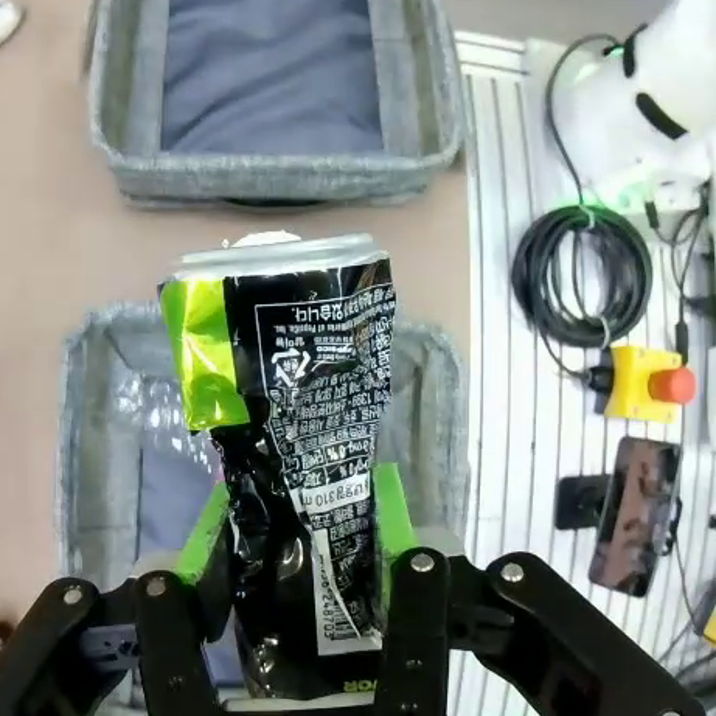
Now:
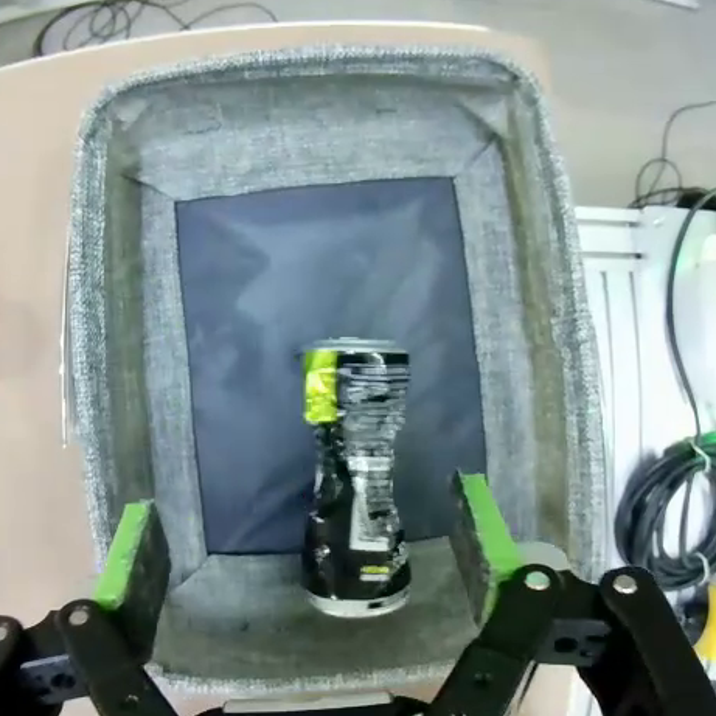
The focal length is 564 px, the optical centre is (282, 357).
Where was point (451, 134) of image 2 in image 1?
out of view
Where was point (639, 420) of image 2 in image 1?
[527, 189]
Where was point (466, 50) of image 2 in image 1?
out of view
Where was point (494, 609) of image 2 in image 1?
on the gripper
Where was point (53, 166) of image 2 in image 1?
out of view
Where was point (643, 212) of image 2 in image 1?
[526, 44]
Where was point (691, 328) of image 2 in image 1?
[567, 115]
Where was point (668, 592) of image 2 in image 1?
[572, 350]
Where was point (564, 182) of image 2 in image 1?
out of view
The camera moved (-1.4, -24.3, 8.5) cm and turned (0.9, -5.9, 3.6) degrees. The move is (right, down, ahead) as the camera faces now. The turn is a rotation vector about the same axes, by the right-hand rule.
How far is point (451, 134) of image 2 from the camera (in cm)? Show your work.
Match in image 1: out of view, so can't triangulate
Depth: about 28.8 cm
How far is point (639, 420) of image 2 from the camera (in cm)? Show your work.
Match in image 1: (527, 189)
Lens distortion: too large to triangulate
Depth: about 43.0 cm
